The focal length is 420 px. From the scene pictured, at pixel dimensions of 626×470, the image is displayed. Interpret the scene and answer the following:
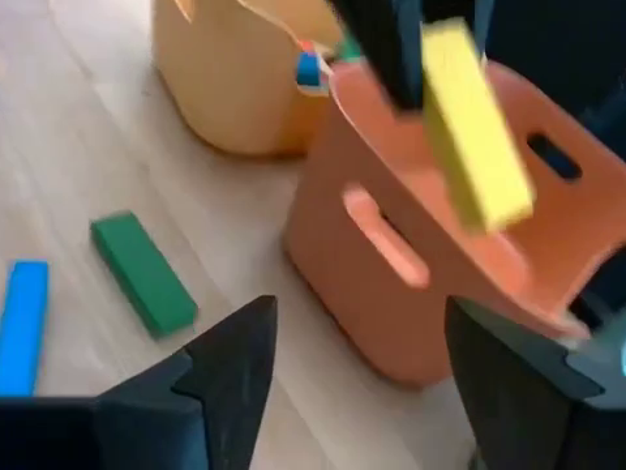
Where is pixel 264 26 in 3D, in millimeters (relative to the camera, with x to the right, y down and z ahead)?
(-28, -119, 241)

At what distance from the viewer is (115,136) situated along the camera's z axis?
0.296m

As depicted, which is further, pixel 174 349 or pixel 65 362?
pixel 174 349

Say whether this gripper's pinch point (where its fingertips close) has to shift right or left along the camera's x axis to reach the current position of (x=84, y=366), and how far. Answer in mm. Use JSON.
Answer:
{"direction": "left", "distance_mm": 120}

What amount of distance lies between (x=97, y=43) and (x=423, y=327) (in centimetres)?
34.1

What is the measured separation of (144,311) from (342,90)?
0.537 feet

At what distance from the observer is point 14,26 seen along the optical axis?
0.323 m

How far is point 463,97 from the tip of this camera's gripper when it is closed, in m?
0.091

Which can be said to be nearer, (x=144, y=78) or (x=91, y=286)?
(x=91, y=286)

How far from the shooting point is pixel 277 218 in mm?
311

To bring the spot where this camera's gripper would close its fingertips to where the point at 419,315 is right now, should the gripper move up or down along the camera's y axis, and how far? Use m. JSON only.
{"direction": "down", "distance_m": 0.021}

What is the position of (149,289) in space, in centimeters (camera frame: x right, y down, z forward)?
(-8.5, 2.8, 22.2)

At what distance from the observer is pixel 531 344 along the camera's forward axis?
7.5cm

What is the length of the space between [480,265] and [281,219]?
0.556 ft

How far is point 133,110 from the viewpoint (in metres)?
0.320

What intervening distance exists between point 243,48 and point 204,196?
0.100 m

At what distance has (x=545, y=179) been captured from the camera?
1.274 feet

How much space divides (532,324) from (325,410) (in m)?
0.121

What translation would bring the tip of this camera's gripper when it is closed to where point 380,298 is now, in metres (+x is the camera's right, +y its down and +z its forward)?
(0.023, 0.015, 0.118)

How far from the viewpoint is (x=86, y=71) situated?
1.065 ft

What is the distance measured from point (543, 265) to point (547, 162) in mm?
97

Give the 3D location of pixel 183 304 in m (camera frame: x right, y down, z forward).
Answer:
(-0.068, 0.037, 0.224)

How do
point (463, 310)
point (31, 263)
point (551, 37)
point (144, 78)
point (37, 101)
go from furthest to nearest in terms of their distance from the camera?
point (551, 37)
point (144, 78)
point (37, 101)
point (31, 263)
point (463, 310)

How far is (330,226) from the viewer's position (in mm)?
239

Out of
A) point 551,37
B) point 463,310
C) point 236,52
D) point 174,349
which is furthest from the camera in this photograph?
point 551,37

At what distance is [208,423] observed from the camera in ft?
0.202
